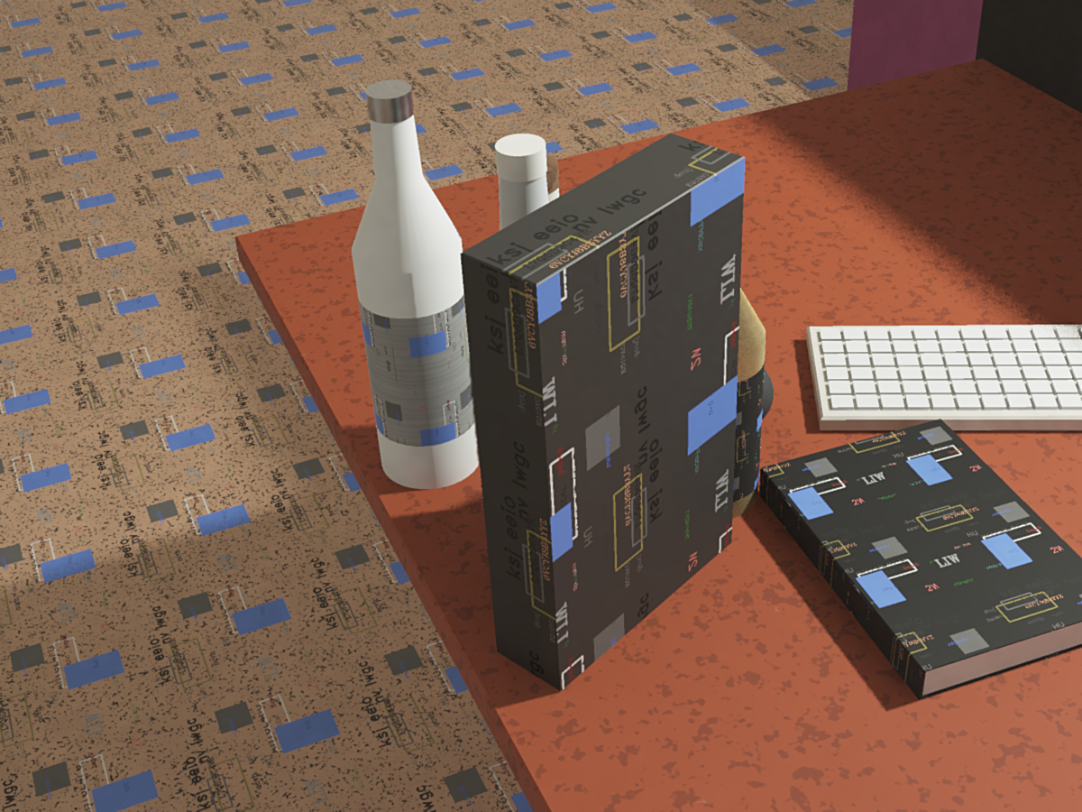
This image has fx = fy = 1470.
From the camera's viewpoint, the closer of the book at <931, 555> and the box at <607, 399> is the box.
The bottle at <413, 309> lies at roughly 100.6 centimetres from the camera.
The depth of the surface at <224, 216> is 302.5 centimetres.
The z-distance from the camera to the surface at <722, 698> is 91.5 centimetres.
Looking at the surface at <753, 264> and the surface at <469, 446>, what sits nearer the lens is the surface at <469, 446>.
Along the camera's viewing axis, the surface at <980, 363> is 116.5 centimetres out.
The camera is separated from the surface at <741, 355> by 97.3 centimetres.
